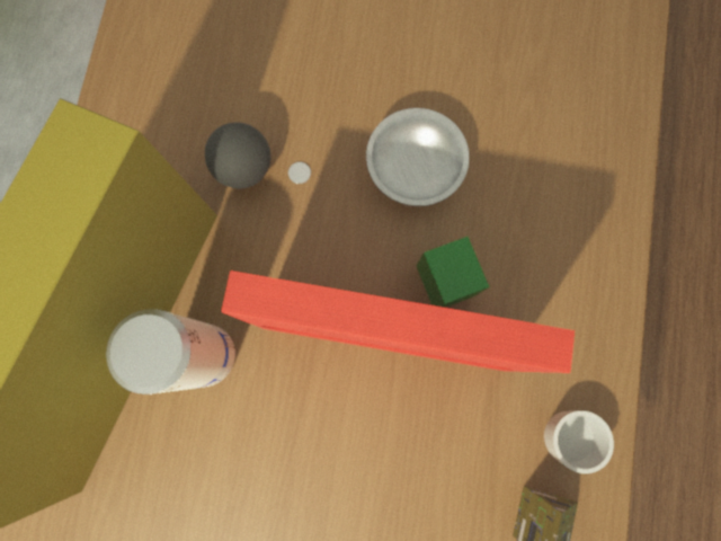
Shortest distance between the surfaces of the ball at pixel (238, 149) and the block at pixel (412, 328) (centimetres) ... 9.8
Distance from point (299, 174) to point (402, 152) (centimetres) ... 9.8
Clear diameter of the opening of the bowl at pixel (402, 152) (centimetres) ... 8.0
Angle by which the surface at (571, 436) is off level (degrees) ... 0
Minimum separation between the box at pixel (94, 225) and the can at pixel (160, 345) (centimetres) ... 1.8
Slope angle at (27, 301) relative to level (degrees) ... 0
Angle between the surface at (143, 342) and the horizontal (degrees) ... 0
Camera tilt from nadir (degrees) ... 10
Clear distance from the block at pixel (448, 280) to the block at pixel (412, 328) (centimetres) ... 1.5
